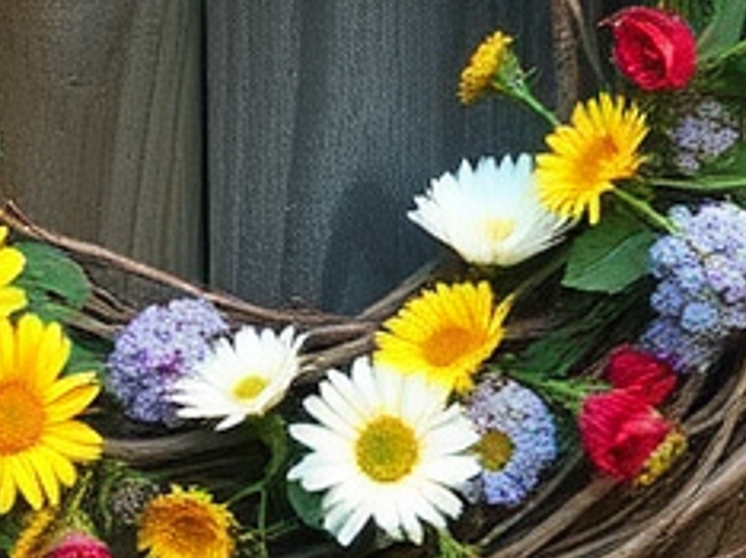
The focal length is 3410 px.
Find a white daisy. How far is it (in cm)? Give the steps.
Location: (384, 451)
Opposite edges: (317, 393), (457, 511)
Size in the image = √((457 − 317)² + (511 − 393)²) = 183 px
Actual size ≈ 5.1 cm
Distance from the camera = focal length × actual size / size in the image = 3410 × 5.1 / 183 = 95.0 cm
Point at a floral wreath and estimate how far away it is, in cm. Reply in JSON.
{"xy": [540, 266], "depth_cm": 97.8}
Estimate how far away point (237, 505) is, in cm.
97.2
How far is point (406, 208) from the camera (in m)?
1.037
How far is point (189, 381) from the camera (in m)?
0.949
